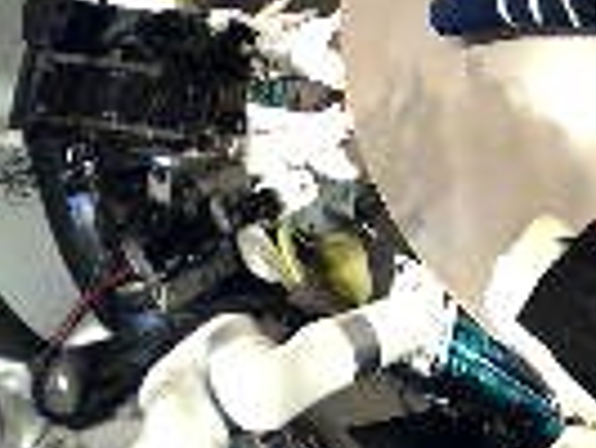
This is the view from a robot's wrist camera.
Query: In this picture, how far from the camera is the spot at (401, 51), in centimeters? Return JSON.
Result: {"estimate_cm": 40.1}
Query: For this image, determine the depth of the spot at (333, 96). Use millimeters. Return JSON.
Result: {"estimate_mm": 885}
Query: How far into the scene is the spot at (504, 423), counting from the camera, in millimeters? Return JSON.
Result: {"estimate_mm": 337}
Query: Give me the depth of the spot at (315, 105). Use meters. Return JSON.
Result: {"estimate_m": 0.916}
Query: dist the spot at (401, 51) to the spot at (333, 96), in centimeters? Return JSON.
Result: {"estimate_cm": 49.9}
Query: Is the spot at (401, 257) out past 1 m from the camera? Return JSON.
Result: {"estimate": false}
